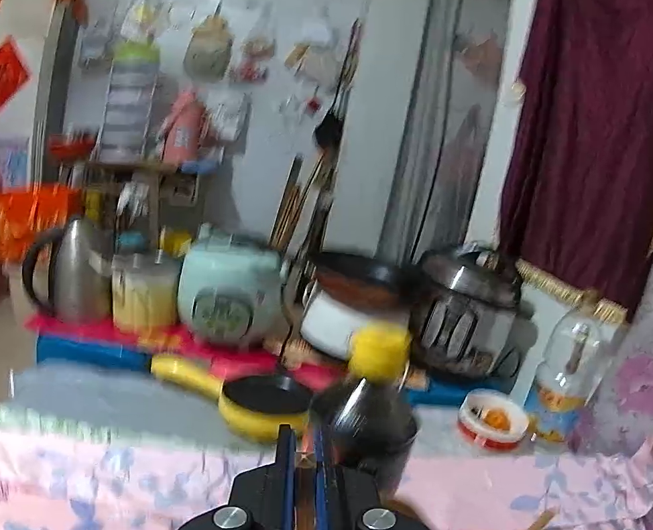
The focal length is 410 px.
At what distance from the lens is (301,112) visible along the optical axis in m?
2.169

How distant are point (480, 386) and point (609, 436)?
33.3cm

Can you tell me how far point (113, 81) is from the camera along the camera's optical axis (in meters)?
1.640

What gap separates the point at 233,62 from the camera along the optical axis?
79.81 inches

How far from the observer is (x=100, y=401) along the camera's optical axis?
0.543 meters

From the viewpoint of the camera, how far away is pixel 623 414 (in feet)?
1.785

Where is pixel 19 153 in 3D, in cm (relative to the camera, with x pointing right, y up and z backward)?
(-157.1, 66.7, -166.7)

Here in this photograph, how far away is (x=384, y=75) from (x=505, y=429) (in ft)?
6.153

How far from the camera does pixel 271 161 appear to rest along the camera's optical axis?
7.341ft

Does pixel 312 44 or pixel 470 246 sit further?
pixel 312 44

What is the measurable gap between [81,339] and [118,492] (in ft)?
1.546

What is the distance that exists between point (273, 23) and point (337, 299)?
1.878 meters

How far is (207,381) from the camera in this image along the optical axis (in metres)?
0.612

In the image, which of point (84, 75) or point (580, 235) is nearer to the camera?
point (580, 235)

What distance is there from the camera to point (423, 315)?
85.2 centimetres

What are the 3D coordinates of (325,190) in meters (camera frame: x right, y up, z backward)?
(-0.003, 0.405, -2.216)

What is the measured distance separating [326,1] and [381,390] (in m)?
2.332

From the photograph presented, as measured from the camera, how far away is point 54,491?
1.073 ft

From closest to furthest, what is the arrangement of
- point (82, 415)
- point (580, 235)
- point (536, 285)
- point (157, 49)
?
point (82, 415) < point (580, 235) < point (536, 285) < point (157, 49)

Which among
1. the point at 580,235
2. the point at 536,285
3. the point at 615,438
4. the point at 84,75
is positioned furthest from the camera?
the point at 84,75

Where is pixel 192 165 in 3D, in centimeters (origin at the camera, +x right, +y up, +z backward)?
(-60.8, 48.0, -181.3)

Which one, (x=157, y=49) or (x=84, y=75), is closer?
(x=157, y=49)

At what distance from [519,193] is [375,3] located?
1528mm
